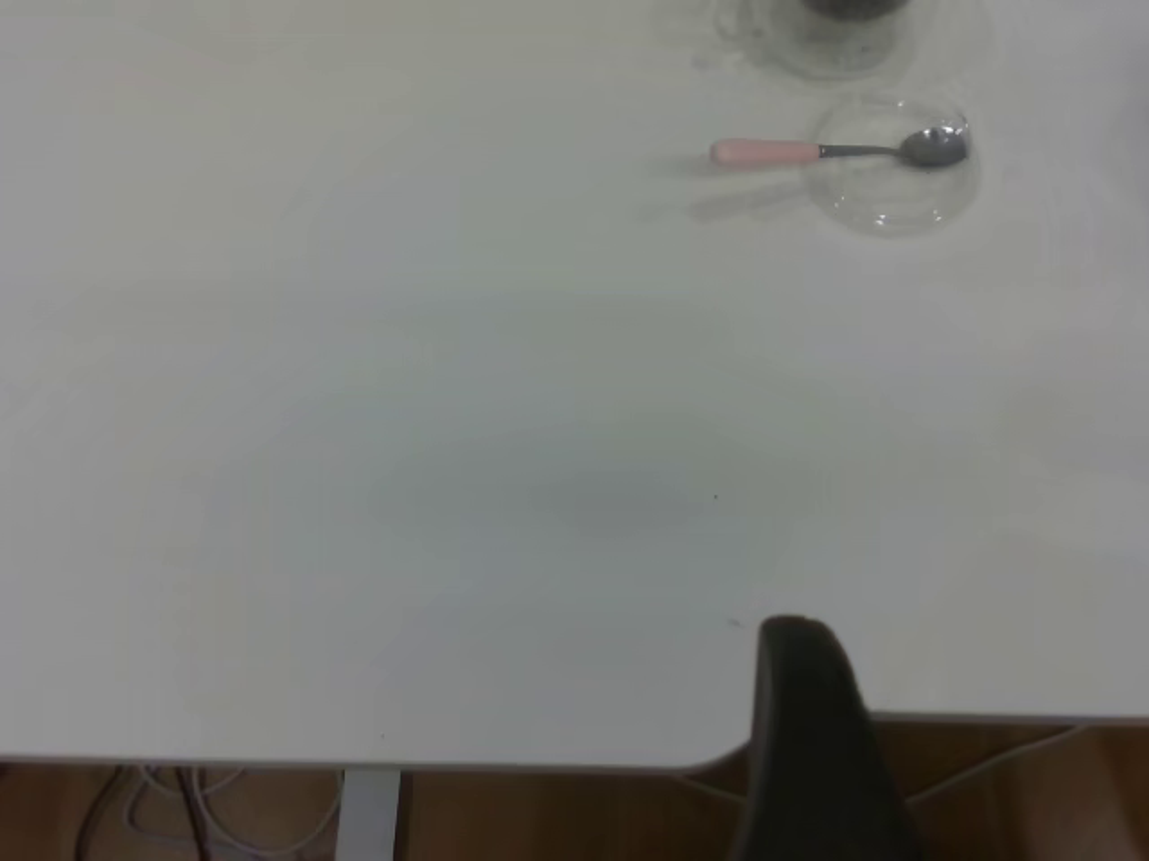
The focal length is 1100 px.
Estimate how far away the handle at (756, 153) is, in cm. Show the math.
Physical size ≈ 5.5 cm
Edges: (711, 151), (819, 157)
Apparent size = sqrt((819 - 711)^2 + (157 - 151)^2) = 108 px
Depth = focal length * physical size / apparent size = 1100 * 5.5 / 108 = 56.0 cm
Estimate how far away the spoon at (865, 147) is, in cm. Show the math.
Physical size ≈ 13.1 cm
Edges: (711, 147), (966, 147)
Apparent size = 966 - 711 = 255 px
Depth = focal length * physical size / apparent size = 1100 * 13.1 / 255 = 56.5 cm
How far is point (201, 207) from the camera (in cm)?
56.1
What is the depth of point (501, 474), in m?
0.497
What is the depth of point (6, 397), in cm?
51.4
